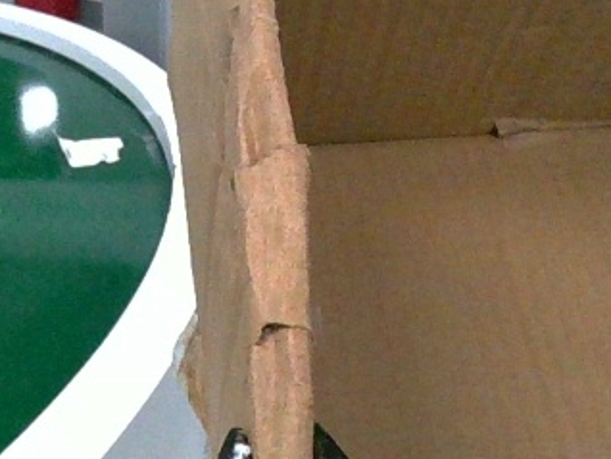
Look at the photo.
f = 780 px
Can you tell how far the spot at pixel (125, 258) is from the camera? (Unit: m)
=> ~0.774 meters
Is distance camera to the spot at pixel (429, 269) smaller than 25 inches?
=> yep
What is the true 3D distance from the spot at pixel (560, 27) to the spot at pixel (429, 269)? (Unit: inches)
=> ~4.0 inches
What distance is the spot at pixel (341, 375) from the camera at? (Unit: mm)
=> ~288 millimeters
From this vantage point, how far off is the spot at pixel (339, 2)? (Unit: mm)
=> ~278 millimeters
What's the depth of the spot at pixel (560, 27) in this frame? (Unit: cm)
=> ~30.7 centimeters
